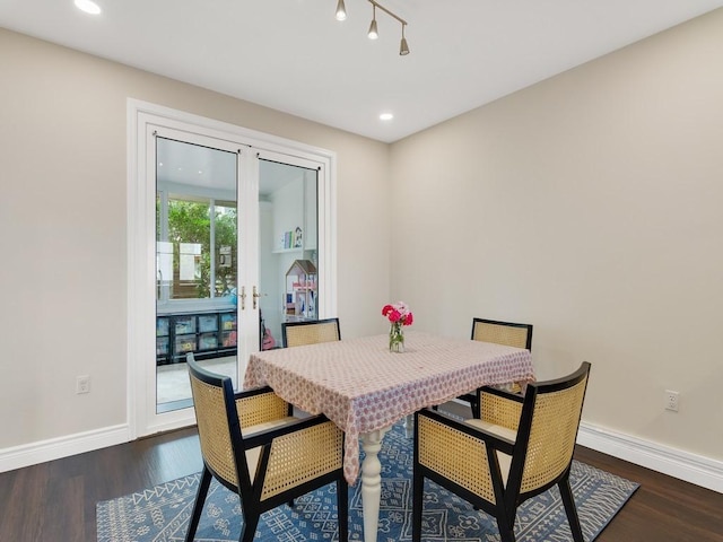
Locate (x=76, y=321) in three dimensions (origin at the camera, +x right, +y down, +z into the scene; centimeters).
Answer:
(-193, 34, 257)

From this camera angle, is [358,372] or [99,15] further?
[99,15]

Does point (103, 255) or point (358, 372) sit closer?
point (358, 372)

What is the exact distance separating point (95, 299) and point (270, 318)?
4.56 ft

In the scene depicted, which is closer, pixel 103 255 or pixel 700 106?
pixel 700 106

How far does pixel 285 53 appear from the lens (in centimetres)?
262

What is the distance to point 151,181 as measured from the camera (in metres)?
2.90

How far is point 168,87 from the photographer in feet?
9.65

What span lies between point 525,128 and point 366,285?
7.06 feet

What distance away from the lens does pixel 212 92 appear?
315 centimetres

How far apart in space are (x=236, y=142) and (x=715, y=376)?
3.75 meters

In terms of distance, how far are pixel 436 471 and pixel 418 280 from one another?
8.49ft

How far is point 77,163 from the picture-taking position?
2574mm

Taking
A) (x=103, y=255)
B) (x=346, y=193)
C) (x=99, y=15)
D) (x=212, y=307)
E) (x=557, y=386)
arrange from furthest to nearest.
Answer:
1. (x=346, y=193)
2. (x=212, y=307)
3. (x=103, y=255)
4. (x=99, y=15)
5. (x=557, y=386)

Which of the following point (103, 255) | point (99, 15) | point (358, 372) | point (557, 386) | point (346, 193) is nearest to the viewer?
point (557, 386)

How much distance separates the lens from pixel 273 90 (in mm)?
3152

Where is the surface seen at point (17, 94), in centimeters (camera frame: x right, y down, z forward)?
(-216, -111, 239)

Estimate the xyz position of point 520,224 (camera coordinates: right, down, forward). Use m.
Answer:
(1.31, -0.39, 3.15)

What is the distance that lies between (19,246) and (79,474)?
57.3 inches

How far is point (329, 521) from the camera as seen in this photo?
1.86 metres

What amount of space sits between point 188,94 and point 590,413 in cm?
388

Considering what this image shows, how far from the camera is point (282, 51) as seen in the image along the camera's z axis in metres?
2.59

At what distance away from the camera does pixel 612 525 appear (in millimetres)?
1843
